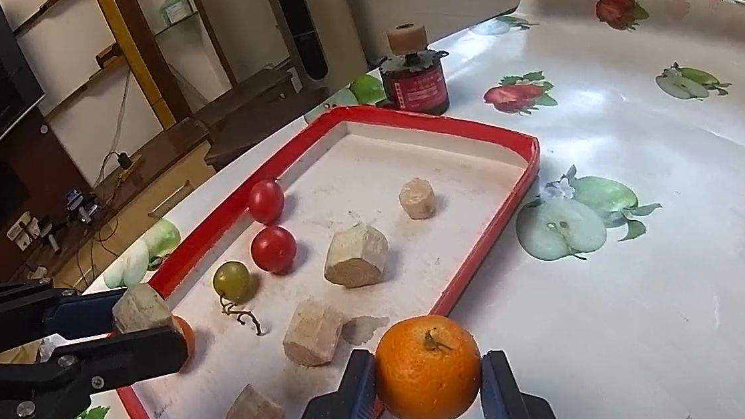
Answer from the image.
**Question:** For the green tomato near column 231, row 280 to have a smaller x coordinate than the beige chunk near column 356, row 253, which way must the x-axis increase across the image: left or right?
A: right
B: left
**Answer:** A

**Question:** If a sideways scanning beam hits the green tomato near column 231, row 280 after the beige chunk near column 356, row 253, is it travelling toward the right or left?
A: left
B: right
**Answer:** A

